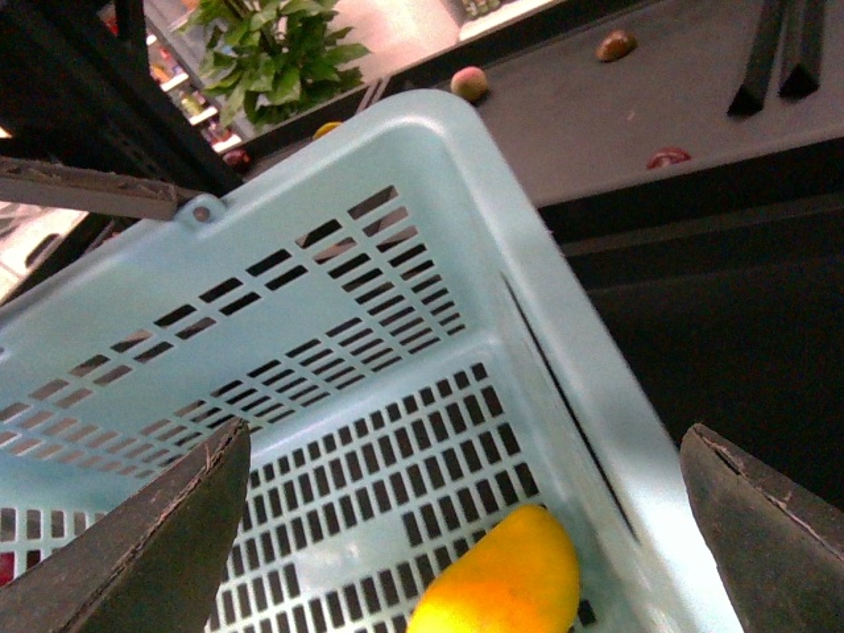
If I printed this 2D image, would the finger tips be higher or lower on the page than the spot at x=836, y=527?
Higher
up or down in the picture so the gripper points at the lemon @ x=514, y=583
down
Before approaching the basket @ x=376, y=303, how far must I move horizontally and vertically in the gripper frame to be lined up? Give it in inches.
left 1.4, down 2.8
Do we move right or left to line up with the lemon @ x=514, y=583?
right
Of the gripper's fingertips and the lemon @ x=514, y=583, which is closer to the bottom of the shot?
The lemon @ x=514, y=583
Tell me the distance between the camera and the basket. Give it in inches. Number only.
11.8
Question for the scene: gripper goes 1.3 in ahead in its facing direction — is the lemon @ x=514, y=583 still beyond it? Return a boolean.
True
